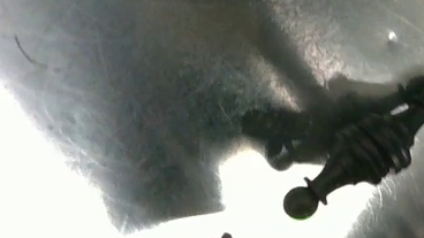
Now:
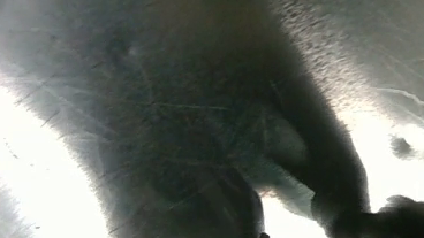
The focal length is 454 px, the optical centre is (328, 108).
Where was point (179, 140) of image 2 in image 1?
[175, 39]
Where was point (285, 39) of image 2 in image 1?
out of view
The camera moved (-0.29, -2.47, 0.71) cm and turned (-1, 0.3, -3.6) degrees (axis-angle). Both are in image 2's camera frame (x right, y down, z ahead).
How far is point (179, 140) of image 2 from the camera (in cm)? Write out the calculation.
Match in image 1: (175, 39)
Lens distortion: small
Corrected for the turn = (175, 39) rotated by (1, -0.3, 3.6) degrees = (177, 21)
Disparity in y = 21 − 140 = -119 px
Pixels from centre = 21 − 108 = -87 px
Depth = (focal length × move down − pixels from centre × move ahead) / disparity = (454 × (-2.47) − (-87) × 0.71) / (-119) = (-1121.38 − (-61.77)) / (-119) = -1059.61 / (-119) = 8.9 cm
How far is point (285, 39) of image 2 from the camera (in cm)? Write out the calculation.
Match in image 1: out of view, so can't triangulate
Depth by eye ≈ 8.6 cm
